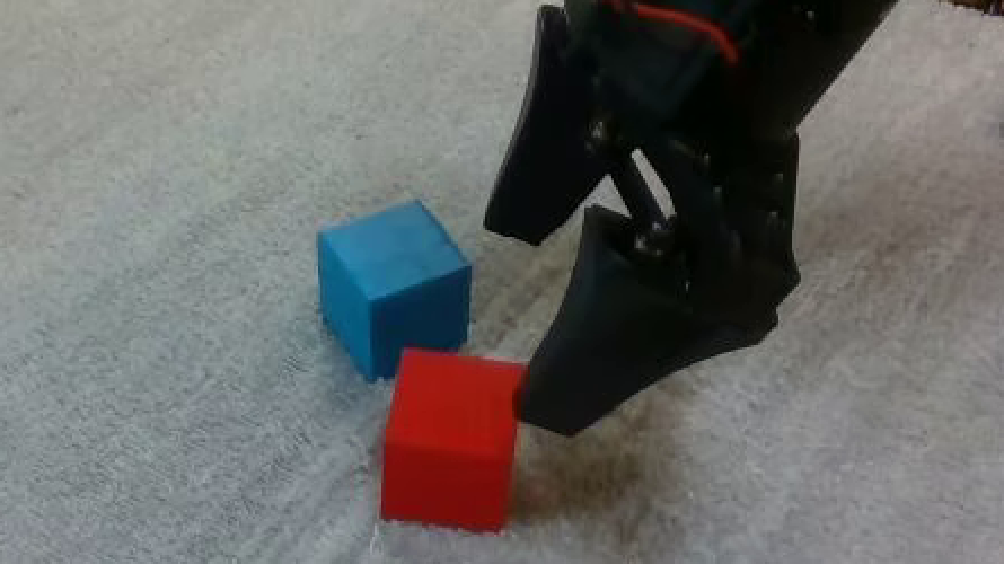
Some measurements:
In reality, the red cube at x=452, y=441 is 4 centimetres wide.
